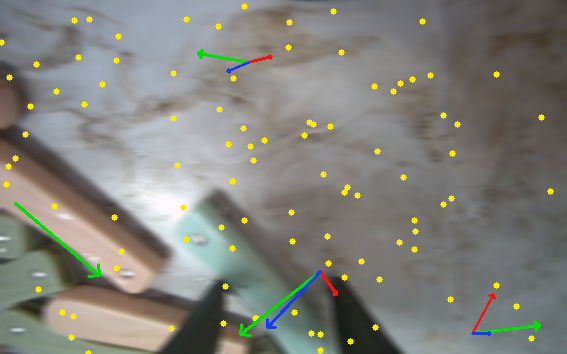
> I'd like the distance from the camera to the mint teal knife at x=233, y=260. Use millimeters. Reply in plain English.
The mint teal knife at x=233, y=260 is at a depth of 84 millimeters.
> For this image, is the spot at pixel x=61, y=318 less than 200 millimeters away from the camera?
yes
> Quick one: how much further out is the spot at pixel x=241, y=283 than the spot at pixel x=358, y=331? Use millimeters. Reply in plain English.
The range offset of the spot at pixel x=241, y=283 beyond the spot at pixel x=358, y=331 is 21 millimeters.
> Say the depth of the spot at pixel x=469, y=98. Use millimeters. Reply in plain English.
The depth of the spot at pixel x=469, y=98 is 76 millimeters.
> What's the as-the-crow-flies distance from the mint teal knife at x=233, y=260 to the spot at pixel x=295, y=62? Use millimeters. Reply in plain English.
The vector from the mint teal knife at x=233, y=260 to the spot at pixel x=295, y=62 has a length of 78 millimeters.
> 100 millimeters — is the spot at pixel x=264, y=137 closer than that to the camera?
yes
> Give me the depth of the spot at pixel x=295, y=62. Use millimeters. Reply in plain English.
In this image, the depth of the spot at pixel x=295, y=62 is roughly 77 millimeters.
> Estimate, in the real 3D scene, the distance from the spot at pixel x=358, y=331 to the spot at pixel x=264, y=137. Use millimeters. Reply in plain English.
Measured point to point, the spot at pixel x=358, y=331 and the spot at pixel x=264, y=137 are 73 millimeters apart.
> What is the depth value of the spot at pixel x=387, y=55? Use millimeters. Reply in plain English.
The z-distance from the camera to the spot at pixel x=387, y=55 is 75 millimeters.
